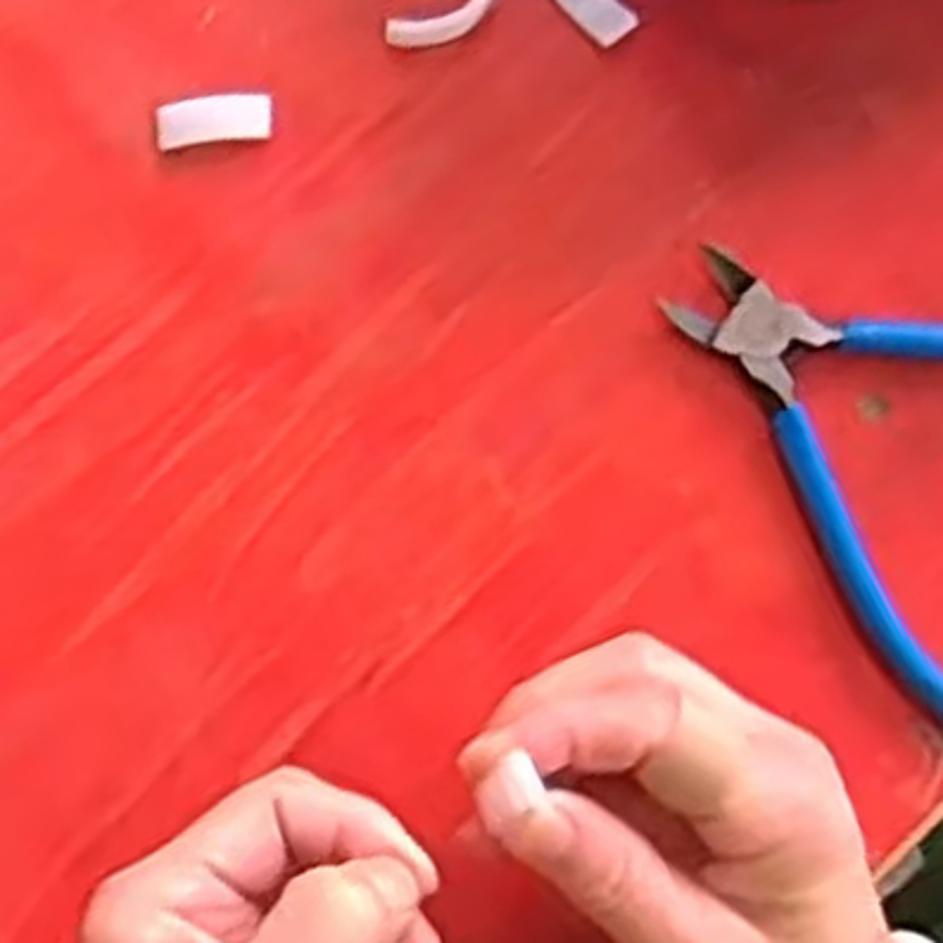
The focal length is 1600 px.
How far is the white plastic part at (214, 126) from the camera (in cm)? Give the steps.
Endpoints: (155, 128), (273, 113)
True span: about 3.6 cm
Span in the image = sqrt((273 - 155)^2 + (128 - 113)^2) = 119 px
Depth = focal length * true span / span in the image = 1600 * 3.6 / 119 = 48.4 cm
